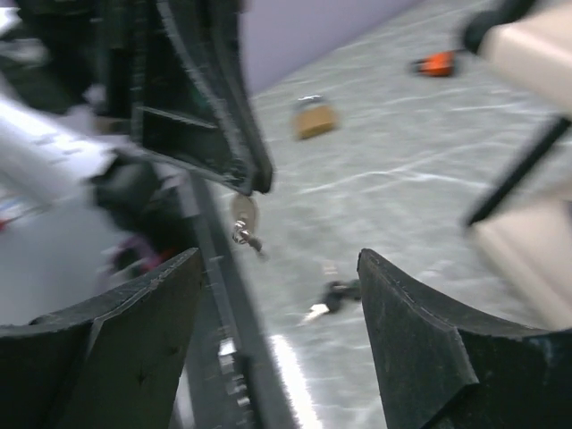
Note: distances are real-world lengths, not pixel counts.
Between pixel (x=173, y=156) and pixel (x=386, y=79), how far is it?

about 51.1 cm

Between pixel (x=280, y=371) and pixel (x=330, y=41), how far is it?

about 65.0 cm

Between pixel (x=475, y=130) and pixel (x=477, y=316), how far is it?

about 45.5 cm

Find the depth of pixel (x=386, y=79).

about 59.8 cm

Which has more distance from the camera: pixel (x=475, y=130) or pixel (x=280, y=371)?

pixel (x=475, y=130)

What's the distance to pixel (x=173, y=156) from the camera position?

about 18.4 cm

